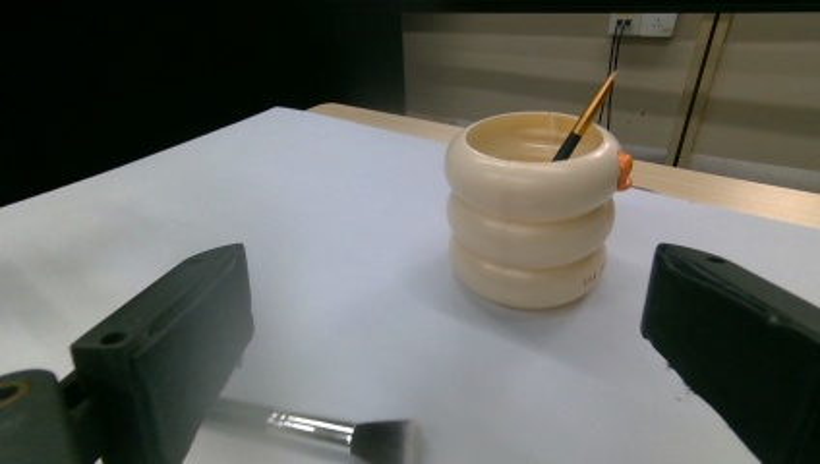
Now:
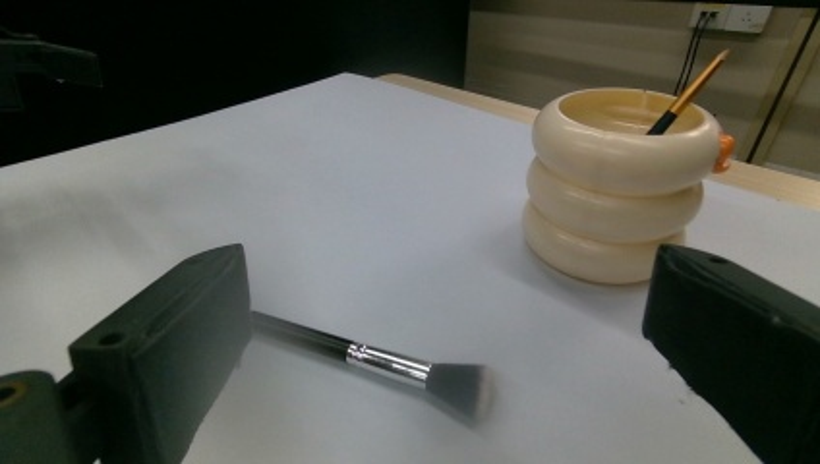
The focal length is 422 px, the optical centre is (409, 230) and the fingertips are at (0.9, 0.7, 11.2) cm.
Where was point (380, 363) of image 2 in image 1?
[302, 430]
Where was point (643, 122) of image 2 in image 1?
[553, 142]
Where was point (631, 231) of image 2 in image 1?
[549, 255]
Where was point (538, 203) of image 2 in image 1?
[460, 237]
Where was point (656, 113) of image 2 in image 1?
[564, 133]
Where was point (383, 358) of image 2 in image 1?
[306, 424]
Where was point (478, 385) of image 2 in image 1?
[402, 444]
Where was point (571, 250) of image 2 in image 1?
[496, 279]
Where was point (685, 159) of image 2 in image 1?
[589, 181]
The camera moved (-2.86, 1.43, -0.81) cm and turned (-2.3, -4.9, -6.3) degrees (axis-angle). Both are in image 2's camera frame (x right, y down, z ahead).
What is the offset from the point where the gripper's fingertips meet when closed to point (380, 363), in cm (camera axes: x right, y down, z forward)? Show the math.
In image 1: (302, 430)
Lens distortion: small
With the camera's turn undone = (302, 430) rotated by (2.3, 4.9, 6.3) degrees = (322, 396)
Shift in x = 322 - 380 = -58 px
Pixels from centre = 322 - 409 = -87 px
Depth = (focal length · move right - pixels from centre · move ahead) / shift = (422 · (-2.86) - (-87) · (-0.81)) / (-58) = (-1206.92 - 70.47) / (-58) = -1277.39 / (-58) = 22.0 cm
Right of the camera = (x - centre x) · depth / focal length = (380 - 409) · 22.0 / 422 = -1.5 cm
Down from the camera = (y - centre y) · depth / focal length = (363 - 230) · 22.0 / 422 = 6.9 cm
From the fingertips = (right, down, depth) - fingertips = (-1.5, 6.9, 22.0) - (0.9, 0.7, 11.2) = (-2.4, 6.2, 10.8) cm
Between the fingers? no
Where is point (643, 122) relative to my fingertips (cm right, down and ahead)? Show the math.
In image 1: (553, 142)
Lens distortion: small
With the camera's turn undone = (553, 142) rotated by (2.3, 4.9, 6.3) degrees = (606, 140)
Shift in x = 606 - 643 = -37 px
Pixels from centre = 606 - 409 = 197 px
Depth = (focal length · move right - pixels from centre · move ahead) / shift = (422 · (-2.86) - 197 · (-0.81)) / (-37) = (-1206.92 - (-159.57)) / (-37) = -1047.35 / (-37) = 28.3 cm
Right of the camera ≈ 15.8 cm
Down from the camera ≈ -7.3 cm
From the fingertips = (right, down, depth) - fingertips = (15.8, -7.3, 28.3) - (0.9, 0.7, 11.2) = (14.9, -8.0, 17.1) cm
Between the fingers? no
